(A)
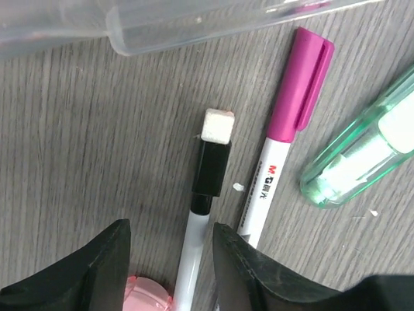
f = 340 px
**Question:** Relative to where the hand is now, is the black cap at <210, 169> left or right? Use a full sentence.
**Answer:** To reach the black cap at <210, 169>, the hand has to go right.

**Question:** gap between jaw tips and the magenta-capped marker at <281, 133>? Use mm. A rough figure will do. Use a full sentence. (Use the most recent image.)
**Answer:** The gap between the jaw tips and the magenta-capped marker at <281, 133> is about 62 millimetres.

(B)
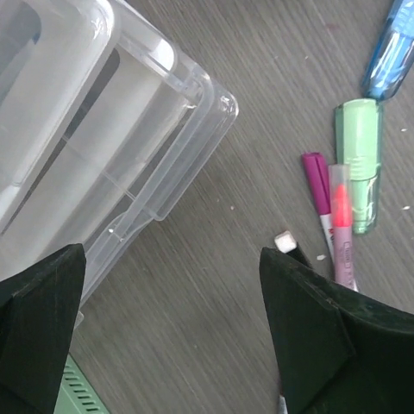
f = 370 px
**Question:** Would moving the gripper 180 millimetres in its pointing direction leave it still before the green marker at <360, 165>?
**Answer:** No

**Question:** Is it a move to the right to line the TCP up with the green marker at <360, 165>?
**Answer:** Yes

